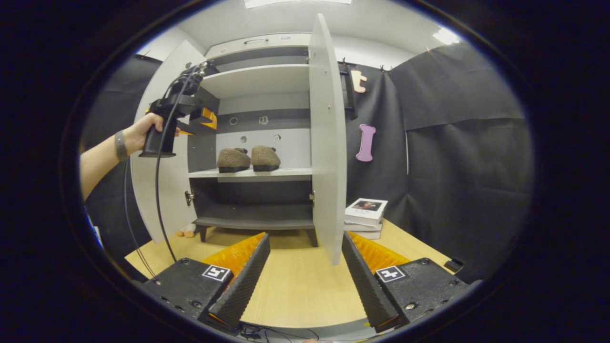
Operator: Ranking the spot at pixel [199, 206] and the spot at pixel [301, 149] by distance from the camera, which comes out farther?
[A] the spot at pixel [301, 149]
[B] the spot at pixel [199, 206]
Robot: A
Operator: Given 530 mm, is the spot at pixel [396, 180] nearer the camera than that?
[A] No
[B] Yes
Robot: A
Operator: Identify whichever of the spot at pixel [198, 253] and the spot at pixel [302, 86] lies farther from the camera.
[A] the spot at pixel [198, 253]
[B] the spot at pixel [302, 86]
Robot: B
Operator: Tell me the distance from the viewpoint to the spot at pixel [291, 108].
[A] 165 mm
[B] 340 mm
[C] 698 mm
Robot: C
